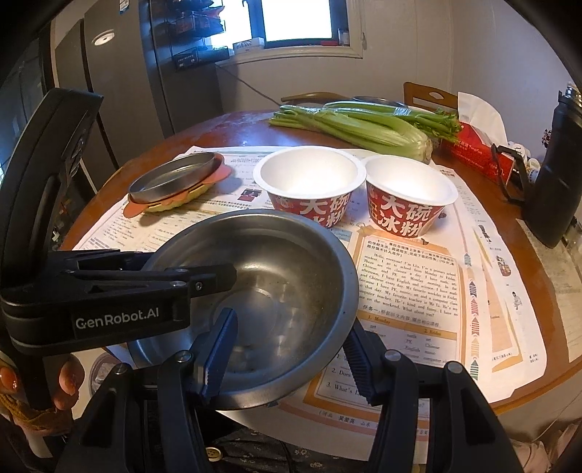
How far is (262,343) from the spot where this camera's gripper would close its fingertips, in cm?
3.2

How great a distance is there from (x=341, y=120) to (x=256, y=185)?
23.8 cm

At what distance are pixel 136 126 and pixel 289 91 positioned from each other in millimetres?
931

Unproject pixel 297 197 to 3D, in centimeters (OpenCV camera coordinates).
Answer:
(0.7, -4.4, 16.9)

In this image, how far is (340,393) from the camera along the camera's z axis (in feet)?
0.396

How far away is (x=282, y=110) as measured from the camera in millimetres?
499

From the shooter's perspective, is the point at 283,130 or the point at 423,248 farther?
the point at 283,130

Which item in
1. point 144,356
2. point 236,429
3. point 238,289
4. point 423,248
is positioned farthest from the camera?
point 236,429

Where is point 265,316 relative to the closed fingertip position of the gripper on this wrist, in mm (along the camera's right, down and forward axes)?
(-18, 7, 24)

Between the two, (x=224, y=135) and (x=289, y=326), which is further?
(x=224, y=135)

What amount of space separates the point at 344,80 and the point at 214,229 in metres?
1.405

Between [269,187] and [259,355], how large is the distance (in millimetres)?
132

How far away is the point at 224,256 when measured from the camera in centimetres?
16.9

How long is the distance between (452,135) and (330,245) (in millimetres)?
373

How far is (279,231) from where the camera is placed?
0.163m

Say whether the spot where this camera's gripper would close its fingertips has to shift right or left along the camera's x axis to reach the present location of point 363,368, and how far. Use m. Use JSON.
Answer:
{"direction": "right", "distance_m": 0.028}

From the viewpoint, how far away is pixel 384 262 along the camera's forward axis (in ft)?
0.616

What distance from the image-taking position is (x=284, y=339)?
0.139 m

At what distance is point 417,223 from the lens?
0.184 m

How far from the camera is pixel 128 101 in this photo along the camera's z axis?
2.166ft

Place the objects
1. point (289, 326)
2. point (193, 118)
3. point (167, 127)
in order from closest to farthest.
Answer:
point (289, 326) → point (167, 127) → point (193, 118)

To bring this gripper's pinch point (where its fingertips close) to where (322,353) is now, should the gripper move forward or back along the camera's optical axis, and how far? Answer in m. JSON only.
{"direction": "back", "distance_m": 0.042}

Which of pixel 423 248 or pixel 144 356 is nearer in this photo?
pixel 144 356

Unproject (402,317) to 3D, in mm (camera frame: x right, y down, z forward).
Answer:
(88, 49, 152)

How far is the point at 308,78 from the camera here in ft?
3.466

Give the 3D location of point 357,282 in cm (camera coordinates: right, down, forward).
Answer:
(3.6, 1.5, 11.4)

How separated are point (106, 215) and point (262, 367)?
37.3cm
